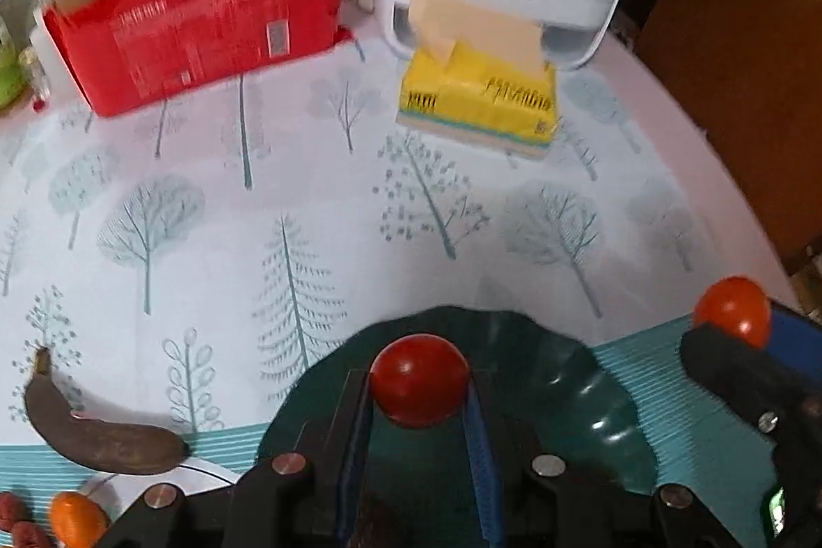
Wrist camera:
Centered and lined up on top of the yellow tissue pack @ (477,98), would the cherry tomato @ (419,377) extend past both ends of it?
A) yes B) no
B
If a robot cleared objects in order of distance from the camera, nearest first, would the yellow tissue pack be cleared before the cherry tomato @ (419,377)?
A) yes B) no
B
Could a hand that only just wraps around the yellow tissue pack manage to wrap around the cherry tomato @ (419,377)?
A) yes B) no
A
